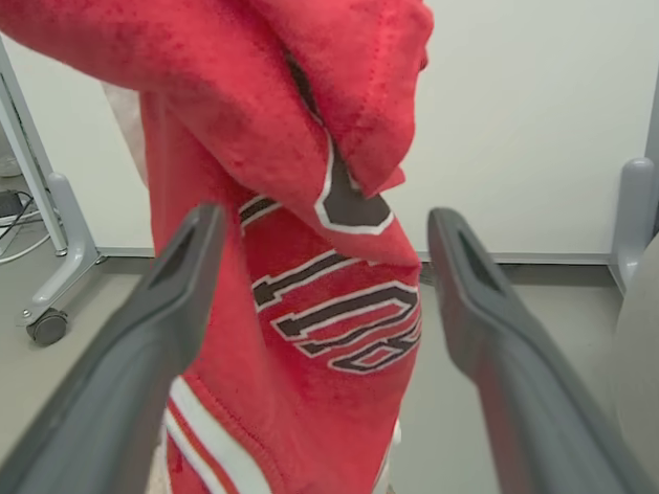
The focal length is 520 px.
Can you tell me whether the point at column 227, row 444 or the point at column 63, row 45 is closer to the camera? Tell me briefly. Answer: The point at column 63, row 45, it seems.
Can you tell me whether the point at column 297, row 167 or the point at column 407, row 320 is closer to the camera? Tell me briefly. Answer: The point at column 297, row 167, it seems.
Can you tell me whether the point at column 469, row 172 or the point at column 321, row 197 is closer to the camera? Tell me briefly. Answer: The point at column 321, row 197, it seems.
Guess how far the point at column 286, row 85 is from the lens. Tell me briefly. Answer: About 122mm from the camera.
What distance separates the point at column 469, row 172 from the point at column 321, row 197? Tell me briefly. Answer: It's about 665mm.
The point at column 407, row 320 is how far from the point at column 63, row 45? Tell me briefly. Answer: Close to 125mm.
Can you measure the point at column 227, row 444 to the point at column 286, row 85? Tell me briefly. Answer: Approximately 104mm.
